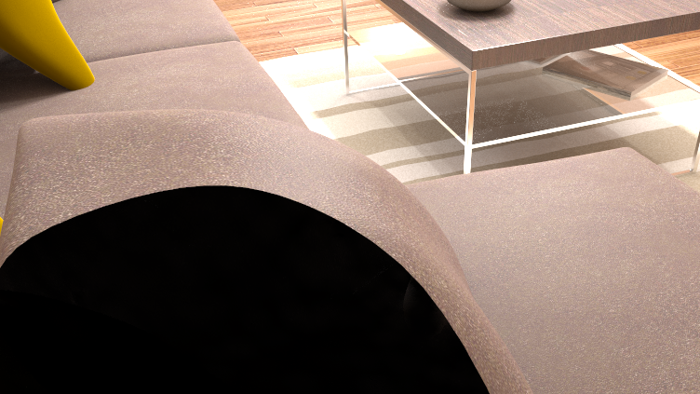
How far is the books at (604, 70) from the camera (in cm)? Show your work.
Opposite edges: (542, 68), (667, 74)
Physical size: about 42.1 cm
Apparent size = sqrt((667 - 542)^2 + (74 - 68)^2) = 125 px
Focal length: about 830 px
Depth = focal length * physical size / apparent size = 830 * 42.1 / 125 = 279.5 cm
